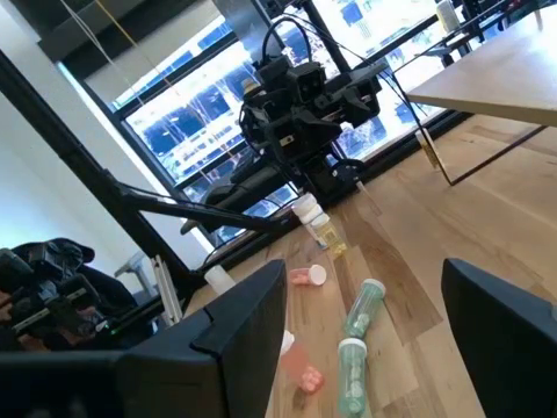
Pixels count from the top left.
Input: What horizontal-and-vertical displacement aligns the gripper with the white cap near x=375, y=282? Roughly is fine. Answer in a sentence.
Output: I'd say 1 in to the right and 6 in down.
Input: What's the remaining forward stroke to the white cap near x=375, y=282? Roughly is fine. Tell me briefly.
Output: 10 in or so.
